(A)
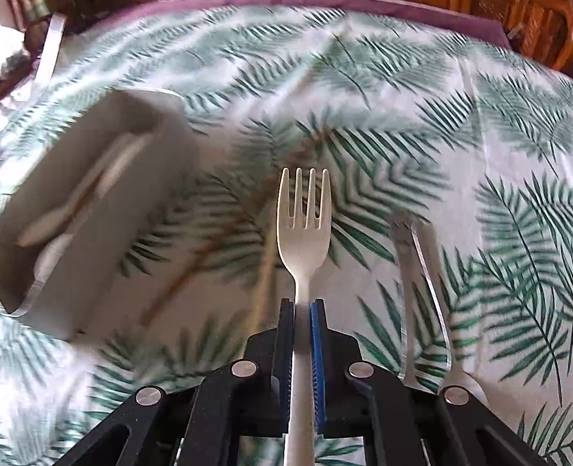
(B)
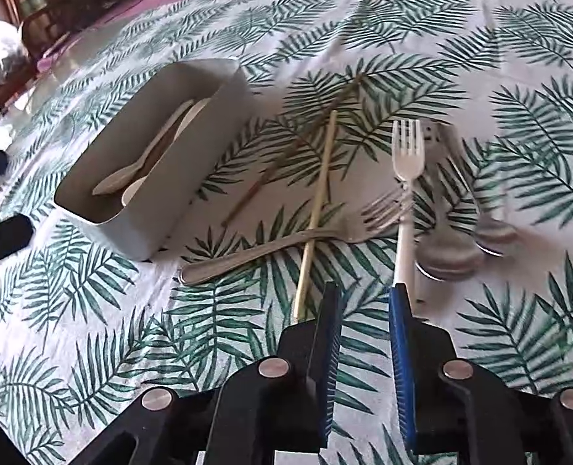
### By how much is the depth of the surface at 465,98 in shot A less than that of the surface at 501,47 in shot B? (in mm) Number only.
62

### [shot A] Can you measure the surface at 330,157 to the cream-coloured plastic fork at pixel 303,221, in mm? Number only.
106

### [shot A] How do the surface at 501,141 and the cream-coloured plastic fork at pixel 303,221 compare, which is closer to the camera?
cream-coloured plastic fork at pixel 303,221

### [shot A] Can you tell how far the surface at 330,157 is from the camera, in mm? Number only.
235

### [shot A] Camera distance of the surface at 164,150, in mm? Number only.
206

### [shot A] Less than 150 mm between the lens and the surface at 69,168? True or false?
False

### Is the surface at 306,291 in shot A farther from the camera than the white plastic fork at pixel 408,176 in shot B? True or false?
False

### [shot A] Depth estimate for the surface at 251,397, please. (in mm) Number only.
73

